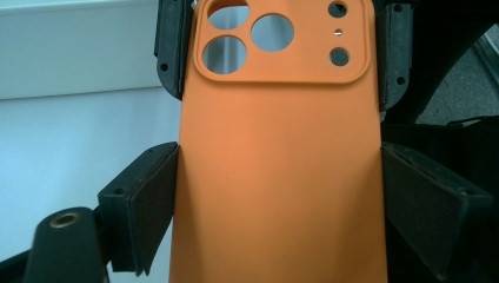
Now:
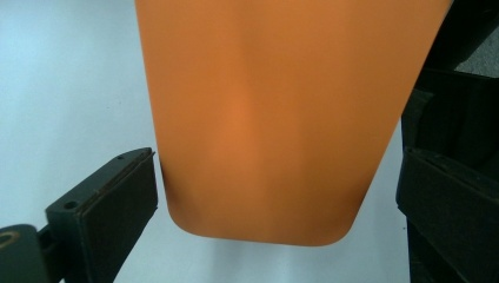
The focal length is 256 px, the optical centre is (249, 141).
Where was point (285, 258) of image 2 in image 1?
out of view
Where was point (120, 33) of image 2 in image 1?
[100, 143]
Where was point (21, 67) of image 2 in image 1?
[6, 187]
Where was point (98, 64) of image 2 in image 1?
[79, 175]
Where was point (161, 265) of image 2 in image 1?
out of view
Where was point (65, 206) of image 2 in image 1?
on the gripper
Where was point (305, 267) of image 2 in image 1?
out of view
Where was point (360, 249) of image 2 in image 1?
out of view
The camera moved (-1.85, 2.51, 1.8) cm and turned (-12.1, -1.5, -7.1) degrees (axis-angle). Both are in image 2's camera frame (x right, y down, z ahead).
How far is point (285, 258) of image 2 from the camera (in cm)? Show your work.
Same point in image 1: out of view, so can't triangulate
Depth by eye ≈ 15.0 cm
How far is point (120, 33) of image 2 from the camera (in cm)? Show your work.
Same point in image 1: (100, 143)
Lens distortion: small
Corrected for the turn = (100, 143) rotated by (12.1, 1.5, 7.1) degrees = (109, 70)
Parallax in y = 70 - 33 = 37 px
Pixels from centre = 70 - 141 = -71 px
Depth = (focal length × move down - pixels from centre × move ahead) / parallax = (256 × 2.51 - (-71) × 1.8) / 37 = (642.56 - (-127.8)) / 37 = 770.36 / 37 = 20.8 cm
